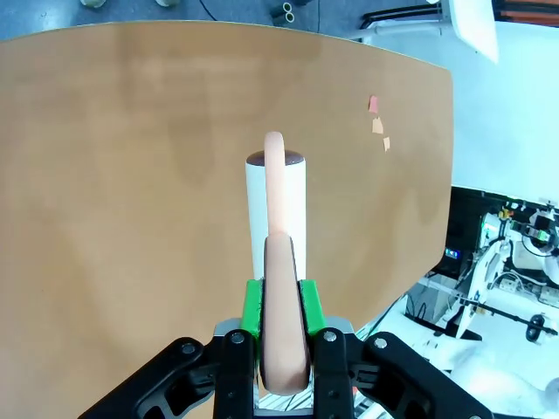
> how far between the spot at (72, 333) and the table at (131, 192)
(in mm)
Around 173 mm.
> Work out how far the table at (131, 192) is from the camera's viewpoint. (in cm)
Maybe 30.5 cm.
